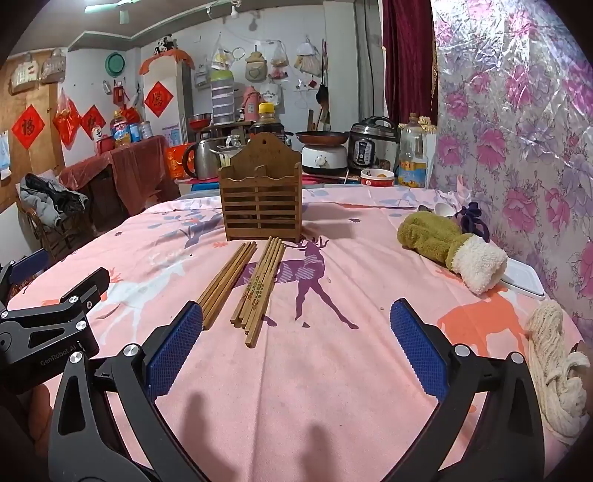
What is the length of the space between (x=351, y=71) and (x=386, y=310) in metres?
2.386

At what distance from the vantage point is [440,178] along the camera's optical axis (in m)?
0.655

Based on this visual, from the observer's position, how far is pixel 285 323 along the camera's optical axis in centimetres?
22.7

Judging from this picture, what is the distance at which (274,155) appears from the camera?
413 mm

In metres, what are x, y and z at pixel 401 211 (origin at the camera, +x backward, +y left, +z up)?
(-0.530, -0.265, 0.065)

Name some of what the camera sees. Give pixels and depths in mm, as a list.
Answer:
- pink tablecloth (334,371): 169 mm
- wooden holder (261,200): 392 mm

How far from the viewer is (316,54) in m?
1.833

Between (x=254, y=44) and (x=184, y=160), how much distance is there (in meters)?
1.888

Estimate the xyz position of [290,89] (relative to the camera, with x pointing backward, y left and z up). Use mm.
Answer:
(-2090, 72, 1599)

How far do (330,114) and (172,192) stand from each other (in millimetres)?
1839

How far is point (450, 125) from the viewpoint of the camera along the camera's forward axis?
0.535 metres

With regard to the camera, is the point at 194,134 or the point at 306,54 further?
the point at 194,134

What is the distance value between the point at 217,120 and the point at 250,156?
1.992 m

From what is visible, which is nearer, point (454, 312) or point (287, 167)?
point (454, 312)

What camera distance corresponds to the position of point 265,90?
2.037 m

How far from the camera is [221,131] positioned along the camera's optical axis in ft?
6.594

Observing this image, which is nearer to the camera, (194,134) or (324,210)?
(324,210)

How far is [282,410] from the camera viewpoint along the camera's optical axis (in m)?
0.136
